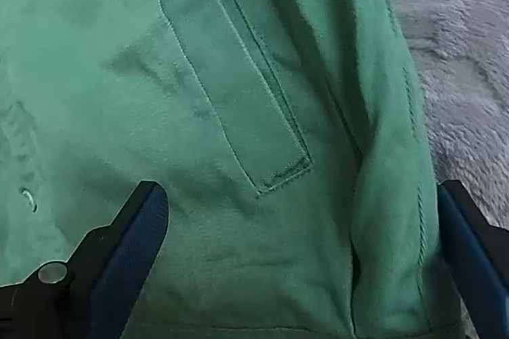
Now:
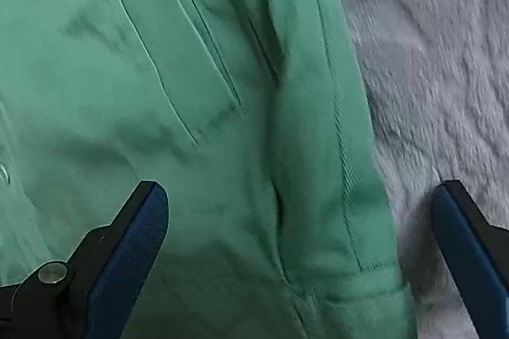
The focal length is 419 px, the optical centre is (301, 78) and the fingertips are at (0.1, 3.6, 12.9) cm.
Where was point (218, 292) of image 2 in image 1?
out of view
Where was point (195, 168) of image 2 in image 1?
[259, 221]
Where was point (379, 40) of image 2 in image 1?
[455, 101]
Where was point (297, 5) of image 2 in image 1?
[387, 74]
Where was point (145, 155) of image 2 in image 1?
[201, 203]
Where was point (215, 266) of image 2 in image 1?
[276, 317]
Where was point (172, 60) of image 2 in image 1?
[237, 110]
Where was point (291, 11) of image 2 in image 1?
[382, 80]
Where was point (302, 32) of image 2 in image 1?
[391, 102]
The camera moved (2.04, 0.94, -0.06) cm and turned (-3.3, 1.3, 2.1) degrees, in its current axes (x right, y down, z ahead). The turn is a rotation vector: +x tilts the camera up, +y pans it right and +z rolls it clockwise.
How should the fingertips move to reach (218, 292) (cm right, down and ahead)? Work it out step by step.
In image 1: out of view, so can't triangulate
Estimated depth ≈ 14.3 cm
Right of the camera ≈ -3.2 cm
Down from the camera ≈ 8.2 cm
From the fingertips = (right, down, depth) − fingertips = (-3.2, 8.2, 14.3) − (0.1, 3.6, 12.9) = (-3.3, 4.6, 1.4) cm
Between the fingers? no
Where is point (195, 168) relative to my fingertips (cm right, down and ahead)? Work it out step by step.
In image 1: (259, 221)
Lens distortion: small
With the camera's turn undone = (259, 221) rotated by (3.3, -1.3, -2.1) degrees = (255, 196)
Disparity in x = 255 − 195 = 60 px
Pixels from centre = 255 − 301 = -46 px
Depth = (focal length × move right − pixels from centre × move ahead) ÷ disparity = (419 × 2.04 − (-46) × (-0.06)) ÷ 60 = (854.76 − 2.76) ÷ 60 = 852 ÷ 60 = 14.2 cm
Right of the camera ≈ -3.7 cm
Down from the camera ≈ 3.2 cm
From the fingertips = (right, down, depth) − fingertips = (-3.7, 3.2, 14.2) − (0.1, 3.6, 12.9) = (-3.8, -0.4, 1.3) cm
Between the fingers? maybe
